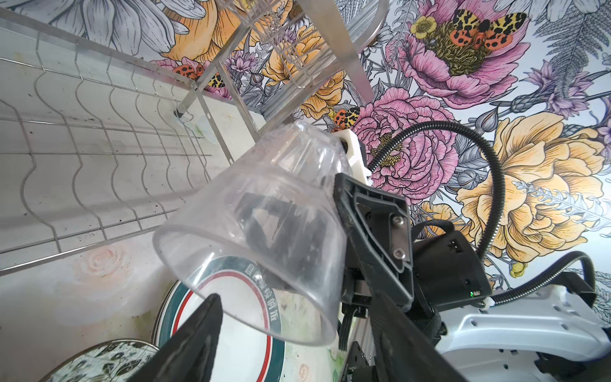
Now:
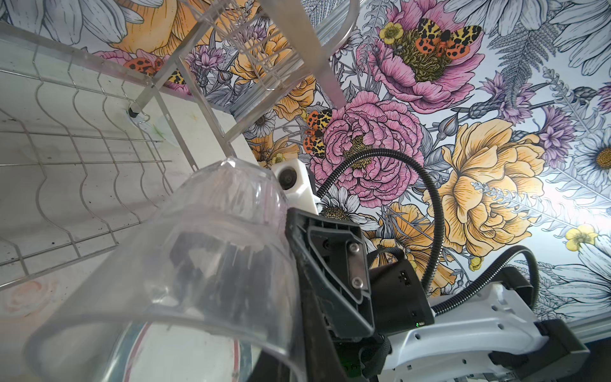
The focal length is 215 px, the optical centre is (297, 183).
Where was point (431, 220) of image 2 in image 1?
[465, 220]
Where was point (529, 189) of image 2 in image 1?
[584, 190]
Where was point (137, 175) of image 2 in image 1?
[184, 167]
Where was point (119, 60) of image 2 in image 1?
[168, 67]
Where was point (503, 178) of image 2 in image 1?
[552, 177]
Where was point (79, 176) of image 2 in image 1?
[140, 166]
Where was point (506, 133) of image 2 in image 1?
[556, 128]
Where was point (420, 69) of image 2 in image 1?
[455, 63]
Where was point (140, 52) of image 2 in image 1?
[185, 59]
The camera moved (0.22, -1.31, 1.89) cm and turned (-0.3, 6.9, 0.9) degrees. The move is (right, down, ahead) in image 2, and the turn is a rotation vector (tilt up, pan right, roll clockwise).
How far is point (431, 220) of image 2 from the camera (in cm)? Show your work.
Match in image 1: (465, 220)
Lens distortion: small
Corrected for the turn = (465, 220) rotated by (0.3, -6.9, -0.9) degrees = (427, 214)
Disparity in y = 214 - 220 = -6 px, too small to triangulate
Depth by eye: about 65.4 cm
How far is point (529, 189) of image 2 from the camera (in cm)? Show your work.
Match in image 1: (584, 190)
Lens distortion: small
Corrected for the turn = (584, 190) rotated by (0.3, -6.9, -0.9) degrees = (522, 184)
Disparity in x = 522 - 529 = -7 px, too small to triangulate
Depth by eye: about 57.0 cm
